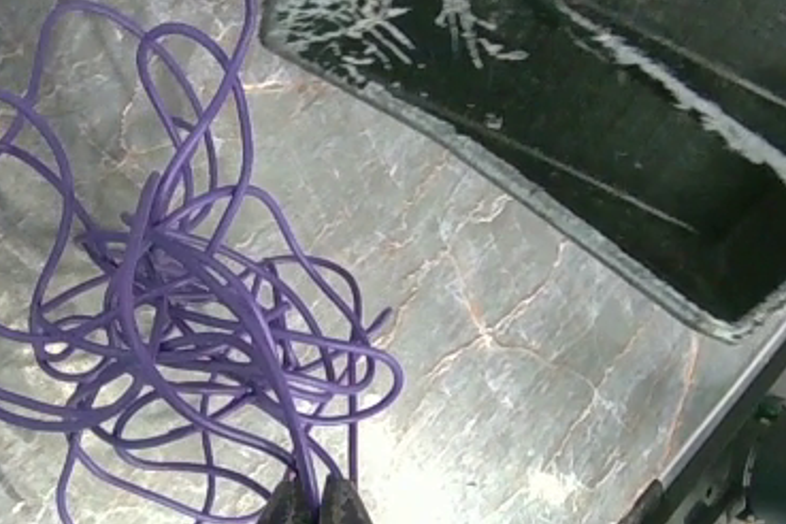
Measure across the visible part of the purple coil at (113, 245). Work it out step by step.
Actual size ≈ 12.9 cm
Edge pixels: (34, 55), (228, 523)
Apparent size = sqrt((228 - 34)^2 + (523 - 55)^2) = 507 px
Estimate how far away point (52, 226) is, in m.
0.187
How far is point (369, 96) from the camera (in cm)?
11.7
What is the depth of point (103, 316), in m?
0.186
